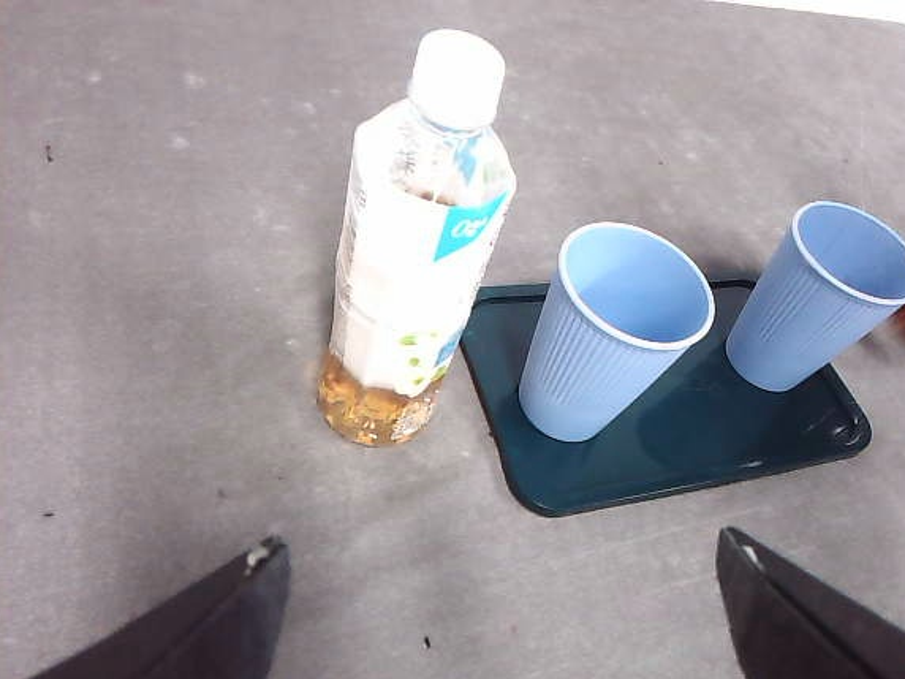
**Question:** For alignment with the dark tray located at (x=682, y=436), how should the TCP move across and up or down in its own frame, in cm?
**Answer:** Right by 11 cm, down by 12 cm

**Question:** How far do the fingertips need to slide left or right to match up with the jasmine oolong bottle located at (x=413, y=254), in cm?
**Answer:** Left by 4 cm

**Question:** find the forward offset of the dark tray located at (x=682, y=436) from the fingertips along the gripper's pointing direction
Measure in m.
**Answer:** Around 0.30 m

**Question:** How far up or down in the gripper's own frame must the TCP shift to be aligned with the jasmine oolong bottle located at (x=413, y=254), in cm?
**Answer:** Up by 2 cm

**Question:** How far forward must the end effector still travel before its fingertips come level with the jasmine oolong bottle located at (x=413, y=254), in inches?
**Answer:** Around 6 in

